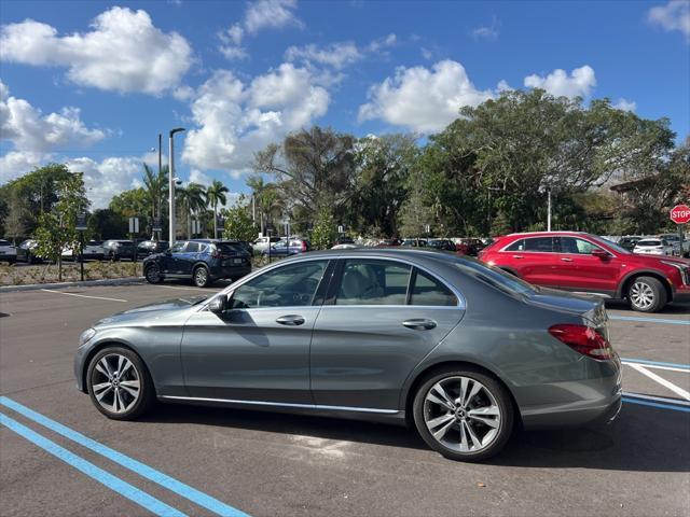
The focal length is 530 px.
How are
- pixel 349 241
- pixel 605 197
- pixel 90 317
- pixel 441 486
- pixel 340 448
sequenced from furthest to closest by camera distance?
pixel 605 197 > pixel 349 241 > pixel 90 317 > pixel 340 448 > pixel 441 486

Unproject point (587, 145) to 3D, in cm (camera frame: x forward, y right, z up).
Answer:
(4191, 1911, 890)

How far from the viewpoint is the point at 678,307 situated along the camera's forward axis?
38.2 feet

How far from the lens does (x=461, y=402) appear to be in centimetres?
380

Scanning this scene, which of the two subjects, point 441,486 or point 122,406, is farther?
point 122,406

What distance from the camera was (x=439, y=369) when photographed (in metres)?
3.84

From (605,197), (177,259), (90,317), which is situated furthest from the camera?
(605,197)

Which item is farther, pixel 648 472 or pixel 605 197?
pixel 605 197

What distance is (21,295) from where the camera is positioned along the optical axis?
15719 millimetres

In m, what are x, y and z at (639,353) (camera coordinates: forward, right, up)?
(7.22, 4.01, -1.30)

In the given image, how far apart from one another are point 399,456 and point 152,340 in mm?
2289

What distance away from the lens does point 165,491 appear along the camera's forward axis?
3.47 meters

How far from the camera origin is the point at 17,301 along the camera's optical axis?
14.4m

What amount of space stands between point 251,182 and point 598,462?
6476cm

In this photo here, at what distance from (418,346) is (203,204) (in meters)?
76.6

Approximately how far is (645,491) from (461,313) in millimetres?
1610

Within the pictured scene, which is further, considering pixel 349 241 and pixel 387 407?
pixel 349 241

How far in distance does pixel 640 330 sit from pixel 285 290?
721cm

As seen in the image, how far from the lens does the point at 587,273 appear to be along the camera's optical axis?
11.3 meters

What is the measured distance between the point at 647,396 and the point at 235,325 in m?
4.12

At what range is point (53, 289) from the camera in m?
17.5

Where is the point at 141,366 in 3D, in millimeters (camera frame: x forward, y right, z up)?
(4641, -1777, -947)

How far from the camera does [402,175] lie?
191 feet
